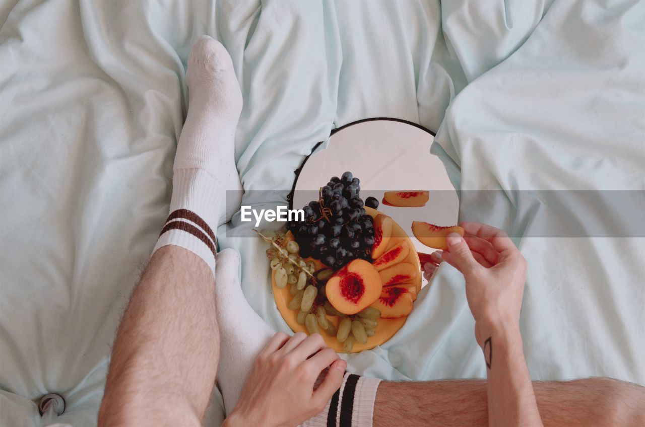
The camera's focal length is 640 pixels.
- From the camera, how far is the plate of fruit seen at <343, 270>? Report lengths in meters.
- roughly 0.913m
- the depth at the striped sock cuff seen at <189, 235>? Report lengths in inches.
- roughly 34.4in
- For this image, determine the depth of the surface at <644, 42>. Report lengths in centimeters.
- roughly 93.5cm
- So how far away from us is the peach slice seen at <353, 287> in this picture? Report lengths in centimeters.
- roughly 91.5cm
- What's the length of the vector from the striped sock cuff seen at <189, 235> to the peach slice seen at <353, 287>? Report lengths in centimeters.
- roughly 24.4cm
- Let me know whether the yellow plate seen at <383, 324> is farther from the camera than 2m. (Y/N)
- N
